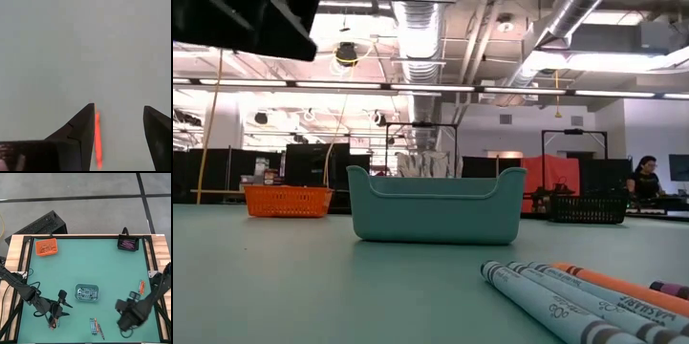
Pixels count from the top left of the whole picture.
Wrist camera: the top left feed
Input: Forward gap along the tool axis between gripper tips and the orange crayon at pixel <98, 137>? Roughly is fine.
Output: 8 centimeters
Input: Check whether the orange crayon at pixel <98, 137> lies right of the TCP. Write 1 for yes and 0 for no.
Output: 0
